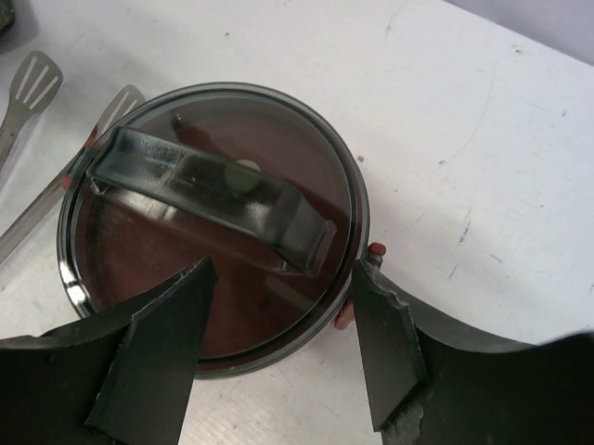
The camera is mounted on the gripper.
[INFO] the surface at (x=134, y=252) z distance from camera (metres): 0.167
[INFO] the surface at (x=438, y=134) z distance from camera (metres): 0.341
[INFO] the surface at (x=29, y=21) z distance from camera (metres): 0.416
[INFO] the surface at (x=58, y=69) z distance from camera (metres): 0.390
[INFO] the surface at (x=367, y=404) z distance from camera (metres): 0.270
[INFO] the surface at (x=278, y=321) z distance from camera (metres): 0.156
